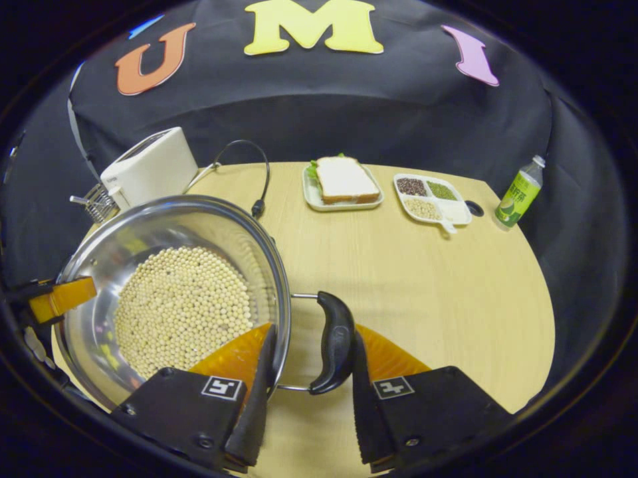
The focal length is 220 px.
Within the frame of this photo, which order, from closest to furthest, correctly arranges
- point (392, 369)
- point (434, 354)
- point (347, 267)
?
1. point (392, 369)
2. point (434, 354)
3. point (347, 267)

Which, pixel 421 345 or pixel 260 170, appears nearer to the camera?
pixel 421 345

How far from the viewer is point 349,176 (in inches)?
15.22

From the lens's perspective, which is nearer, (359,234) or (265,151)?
(359,234)

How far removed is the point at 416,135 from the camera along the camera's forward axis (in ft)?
1.678

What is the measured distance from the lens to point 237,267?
0.199m

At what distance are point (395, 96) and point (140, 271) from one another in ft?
2.218

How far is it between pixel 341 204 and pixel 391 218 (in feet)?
0.313

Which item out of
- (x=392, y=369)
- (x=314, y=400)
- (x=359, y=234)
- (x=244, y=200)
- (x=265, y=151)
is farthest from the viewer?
(x=265, y=151)

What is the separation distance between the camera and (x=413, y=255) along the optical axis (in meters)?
0.318

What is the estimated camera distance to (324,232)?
0.348m

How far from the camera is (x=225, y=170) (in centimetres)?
47.1

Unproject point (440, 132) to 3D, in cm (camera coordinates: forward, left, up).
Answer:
(48.8, -37.1, 36.3)

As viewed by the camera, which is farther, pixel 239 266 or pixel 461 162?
pixel 461 162

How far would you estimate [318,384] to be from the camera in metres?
0.088

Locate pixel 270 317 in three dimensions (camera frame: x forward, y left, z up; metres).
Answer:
(0.150, 0.037, -0.068)

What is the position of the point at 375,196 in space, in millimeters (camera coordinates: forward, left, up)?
(367, -101, 85)

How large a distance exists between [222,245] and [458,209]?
0.431m

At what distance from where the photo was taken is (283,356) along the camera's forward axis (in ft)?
0.339

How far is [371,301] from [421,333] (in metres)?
0.088

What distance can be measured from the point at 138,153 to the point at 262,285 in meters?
0.372

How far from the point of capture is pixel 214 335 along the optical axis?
16.1cm

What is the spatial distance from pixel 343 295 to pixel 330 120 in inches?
19.50
